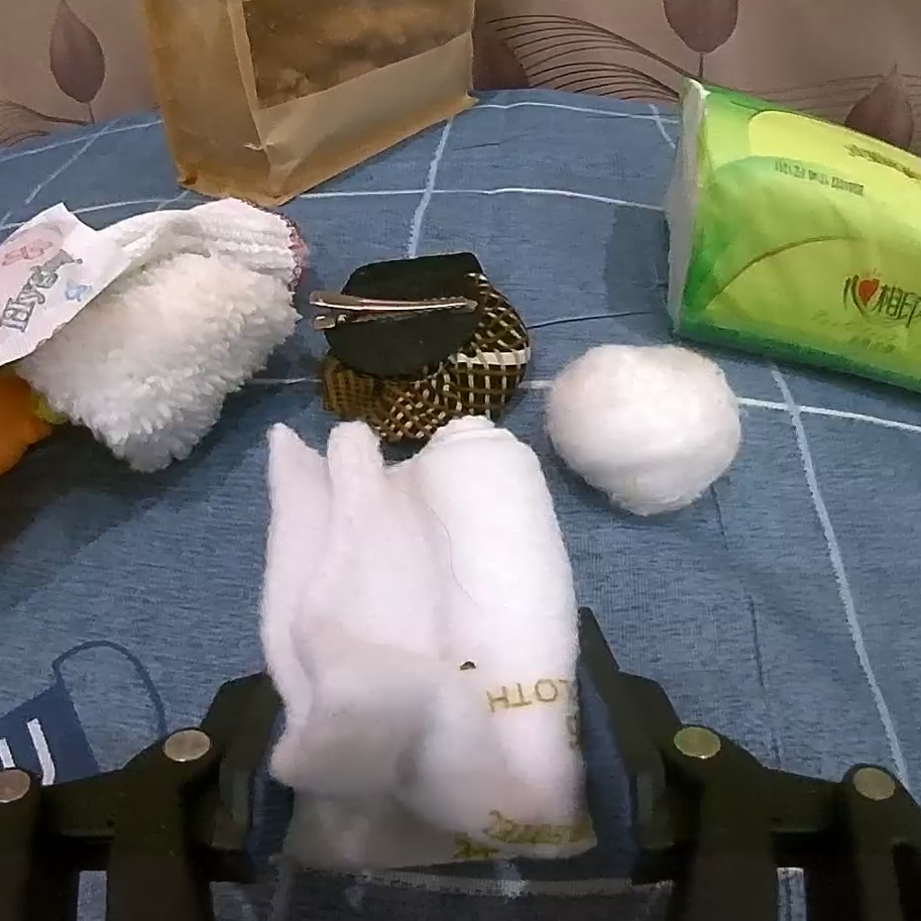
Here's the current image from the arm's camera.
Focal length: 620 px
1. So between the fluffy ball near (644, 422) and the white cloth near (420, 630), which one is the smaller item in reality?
the fluffy ball
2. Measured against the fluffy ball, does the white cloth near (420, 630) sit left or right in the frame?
left
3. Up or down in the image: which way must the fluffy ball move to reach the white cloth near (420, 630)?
down
